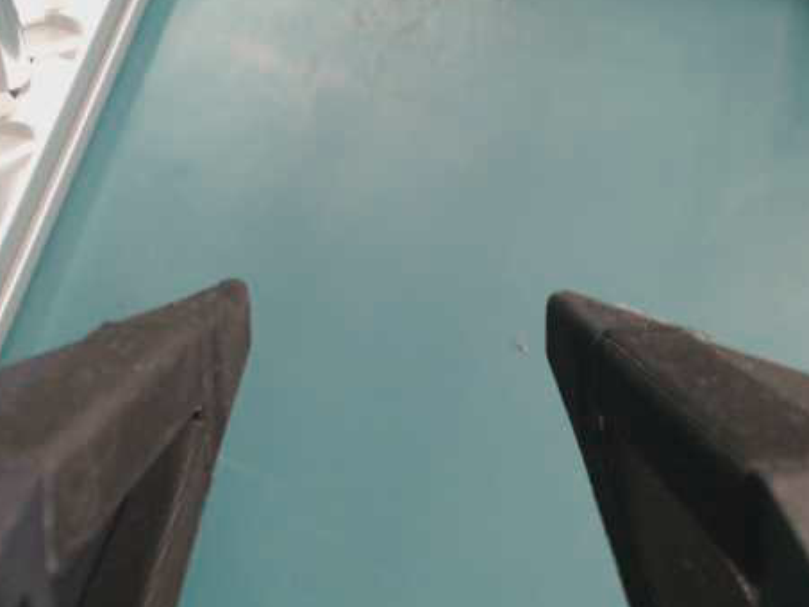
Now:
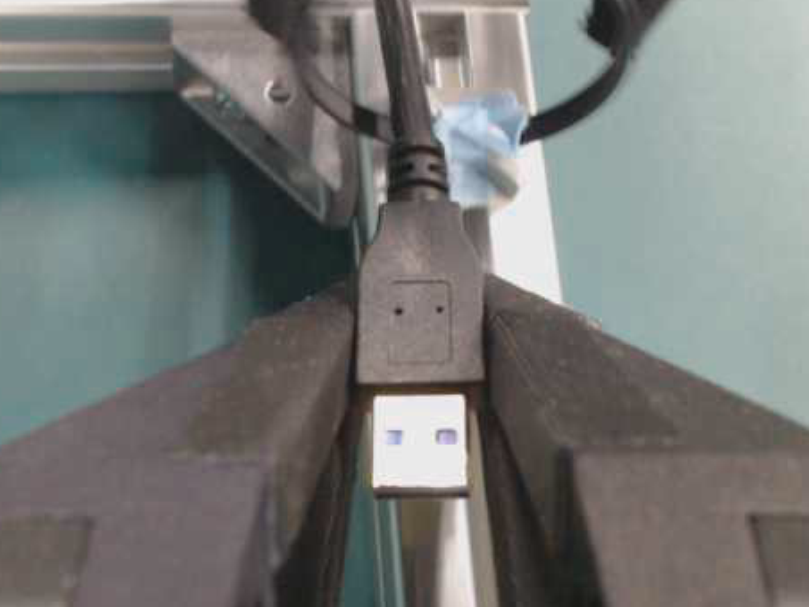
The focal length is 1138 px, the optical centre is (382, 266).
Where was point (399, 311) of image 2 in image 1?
out of view
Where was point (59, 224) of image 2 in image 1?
[806, 18]
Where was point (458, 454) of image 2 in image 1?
out of view
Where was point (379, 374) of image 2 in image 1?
out of view
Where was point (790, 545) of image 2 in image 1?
on the gripper
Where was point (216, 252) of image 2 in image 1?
out of view
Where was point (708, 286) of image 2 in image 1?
out of view
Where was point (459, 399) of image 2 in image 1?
out of view
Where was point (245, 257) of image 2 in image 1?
out of view
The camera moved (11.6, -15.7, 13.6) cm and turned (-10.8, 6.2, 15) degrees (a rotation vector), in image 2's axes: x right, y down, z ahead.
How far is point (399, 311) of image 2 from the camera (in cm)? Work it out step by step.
In image 1: out of view, so can't triangulate
Depth by eye: about 12.3 cm
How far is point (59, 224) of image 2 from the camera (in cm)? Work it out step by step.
In image 1: (806, 18)
Lens distortion: small
Corrected for the turn = (806, 18) rotated by (10.8, -6.2, -15) degrees = (587, -297)
Disparity in x = 587 - 59 = 528 px
Pixels from centre = 587 - 382 = 205 px
Depth = (focal length * move right - pixels from centre * move ahead) / disparity = (1138 * 11.6 - 205 * 13.6) / 528 = (13200.8 - 2788) / 528 = 10412.8 / 528 = 19.7 cm
